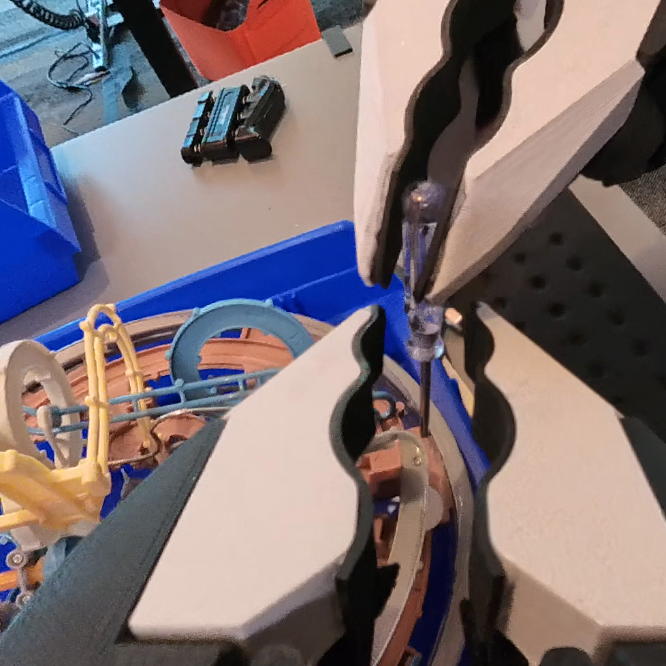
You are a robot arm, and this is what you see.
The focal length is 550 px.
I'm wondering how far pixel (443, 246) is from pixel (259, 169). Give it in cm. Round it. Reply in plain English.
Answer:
The real-world distance between pixel (259, 169) and pixel (443, 246) is approximately 38 centimeters.
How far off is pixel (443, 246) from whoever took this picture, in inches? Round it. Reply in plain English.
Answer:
From the lens, pixel (443, 246) is about 4 inches away.
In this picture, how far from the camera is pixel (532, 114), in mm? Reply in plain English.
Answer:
Pixel (532, 114) sits 108 millimeters from the camera.
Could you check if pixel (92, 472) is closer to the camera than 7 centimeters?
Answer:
No.
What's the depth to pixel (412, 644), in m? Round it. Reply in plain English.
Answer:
From the viewpoint of this photo, pixel (412, 644) is 0.19 meters away.
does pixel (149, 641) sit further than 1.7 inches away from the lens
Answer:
Yes.
